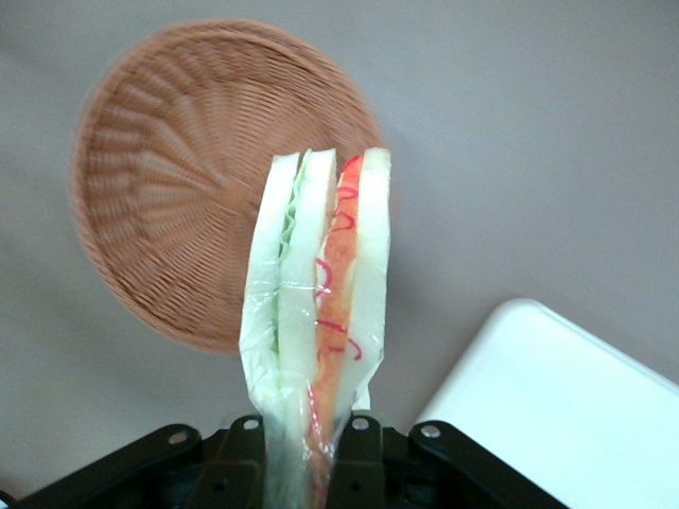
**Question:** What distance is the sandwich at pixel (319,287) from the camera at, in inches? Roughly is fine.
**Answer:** 6 inches

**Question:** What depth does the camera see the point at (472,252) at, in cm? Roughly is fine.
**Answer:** 41 centimeters

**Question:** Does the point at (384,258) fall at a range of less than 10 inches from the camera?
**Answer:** yes

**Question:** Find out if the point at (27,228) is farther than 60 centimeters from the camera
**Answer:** no

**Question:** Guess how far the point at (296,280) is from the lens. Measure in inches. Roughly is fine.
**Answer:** 6 inches

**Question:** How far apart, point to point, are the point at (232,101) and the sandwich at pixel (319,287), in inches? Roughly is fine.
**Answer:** 12 inches

